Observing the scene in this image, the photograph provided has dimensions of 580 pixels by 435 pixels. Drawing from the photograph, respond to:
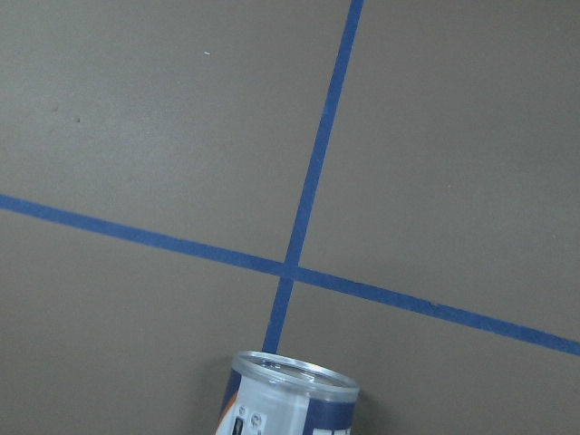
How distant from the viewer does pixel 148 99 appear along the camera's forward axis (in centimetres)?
32.4

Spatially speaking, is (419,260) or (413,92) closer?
(419,260)

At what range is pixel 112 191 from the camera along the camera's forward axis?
0.31 m

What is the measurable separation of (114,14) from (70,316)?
241 mm

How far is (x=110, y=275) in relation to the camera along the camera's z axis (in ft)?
0.97

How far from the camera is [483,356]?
28.4 centimetres

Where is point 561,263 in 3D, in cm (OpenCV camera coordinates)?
(19.2, 3.1, 29.6)

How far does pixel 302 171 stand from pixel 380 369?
148 millimetres

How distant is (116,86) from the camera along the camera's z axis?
32.7 centimetres

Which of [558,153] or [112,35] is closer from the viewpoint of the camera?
[558,153]

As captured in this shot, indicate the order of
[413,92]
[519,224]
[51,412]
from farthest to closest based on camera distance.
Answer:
[413,92] → [519,224] → [51,412]

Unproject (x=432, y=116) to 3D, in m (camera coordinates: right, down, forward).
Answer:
(0.108, -0.078, 0.320)

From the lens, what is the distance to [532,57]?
0.33 metres

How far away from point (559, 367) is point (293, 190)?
218mm

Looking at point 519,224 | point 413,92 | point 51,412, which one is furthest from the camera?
point 413,92

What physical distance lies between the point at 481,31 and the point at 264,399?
318 mm

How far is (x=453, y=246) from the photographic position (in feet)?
0.98

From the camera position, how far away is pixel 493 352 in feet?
0.93

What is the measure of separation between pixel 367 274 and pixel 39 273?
23.1 cm

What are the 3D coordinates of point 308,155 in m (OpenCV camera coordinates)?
(0.014, -0.048, 0.314)

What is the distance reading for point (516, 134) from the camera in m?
0.32

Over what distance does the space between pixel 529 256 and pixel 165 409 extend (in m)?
0.27

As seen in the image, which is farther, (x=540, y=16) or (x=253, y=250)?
(x=540, y=16)
